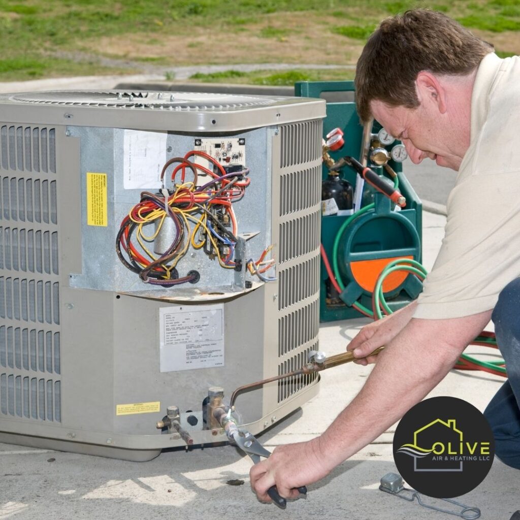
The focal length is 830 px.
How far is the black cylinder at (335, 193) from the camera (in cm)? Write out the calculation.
Endpoints: (336, 171), (336, 215)
Physical span: about 20.3 cm
Span in the image = 215 - 171 = 44 px
Distance from the camera = focal length * physical span / span in the image = 830 * 20.3 / 44 = 382.9 cm
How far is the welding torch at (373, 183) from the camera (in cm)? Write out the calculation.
Endpoints: (329, 156), (405, 198)
Physical span: about 38.7 cm
Span in the image = sqrt((405 - 329)^2 + (198 - 156)^2) = 87 px
Distance from the camera = focal length * physical span / span in the image = 830 * 38.7 / 87 = 369.2 cm
